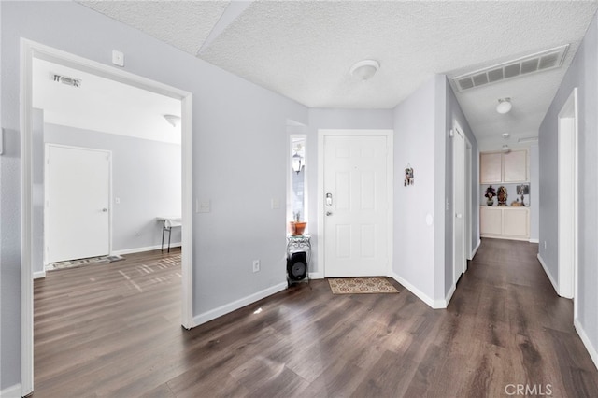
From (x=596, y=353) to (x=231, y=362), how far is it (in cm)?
242

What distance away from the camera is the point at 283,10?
1.60m

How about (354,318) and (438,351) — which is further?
(354,318)

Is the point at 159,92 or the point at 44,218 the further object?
the point at 44,218

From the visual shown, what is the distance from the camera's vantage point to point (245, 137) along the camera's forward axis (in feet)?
8.45

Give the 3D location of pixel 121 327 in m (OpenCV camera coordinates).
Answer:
(-1.52, 1.10, 2.12)

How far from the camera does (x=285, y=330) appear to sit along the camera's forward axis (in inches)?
81.8

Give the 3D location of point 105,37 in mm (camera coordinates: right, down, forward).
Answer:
(-1309, -1088, 1673)

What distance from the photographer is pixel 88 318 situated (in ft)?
7.44

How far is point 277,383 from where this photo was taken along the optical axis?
148 cm

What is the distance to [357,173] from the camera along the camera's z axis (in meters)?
3.37

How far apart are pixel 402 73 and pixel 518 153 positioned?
19.4 feet

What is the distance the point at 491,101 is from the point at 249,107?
10.1ft

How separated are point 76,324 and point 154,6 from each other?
2.61 meters

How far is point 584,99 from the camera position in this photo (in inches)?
74.8

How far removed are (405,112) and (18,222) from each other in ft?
11.5

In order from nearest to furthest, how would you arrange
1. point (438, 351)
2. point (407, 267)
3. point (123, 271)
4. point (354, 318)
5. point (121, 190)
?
point (438, 351), point (354, 318), point (407, 267), point (123, 271), point (121, 190)

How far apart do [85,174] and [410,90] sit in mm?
5412

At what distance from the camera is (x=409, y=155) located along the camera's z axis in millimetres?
2947

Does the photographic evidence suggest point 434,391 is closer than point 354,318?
Yes

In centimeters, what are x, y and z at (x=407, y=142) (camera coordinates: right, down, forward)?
(131, -68, 298)

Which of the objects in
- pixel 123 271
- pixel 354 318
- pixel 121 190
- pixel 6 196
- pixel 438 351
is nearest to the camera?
pixel 6 196

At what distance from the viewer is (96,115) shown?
3.92 meters
